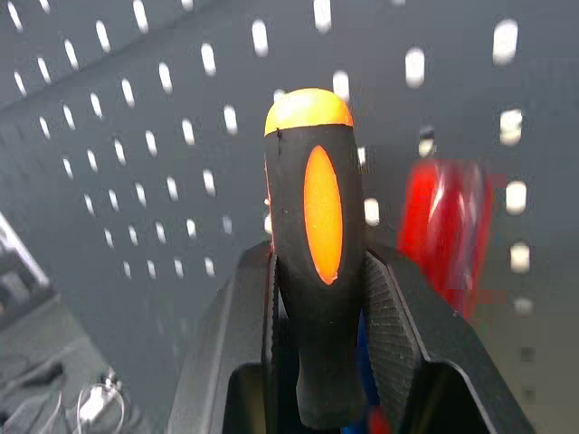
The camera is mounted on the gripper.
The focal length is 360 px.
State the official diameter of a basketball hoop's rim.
18 inches (about 46 cm)
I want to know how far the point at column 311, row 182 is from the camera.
7.8 cm.
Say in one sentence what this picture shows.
A close-up of a gripper holding a black and orange tool handle in front of a dark slotted pegboard.
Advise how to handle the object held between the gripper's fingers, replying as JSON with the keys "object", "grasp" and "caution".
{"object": "black and orange tool handle", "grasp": "grip it firmly around the black sides of the handle", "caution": "move it slowly away from the pegboard, as the other end of the tool is hidden and may be sharp"}
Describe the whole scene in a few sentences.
A black tool handle with a yellow-orange end and an orange oval inset is held between two dark gripper fingers. Behind it is a dark grey pegboard with rows of slots that look white, and a blurry, shiny red object is to the right. At the lower left, some pale cables or wires are visible out of focus.
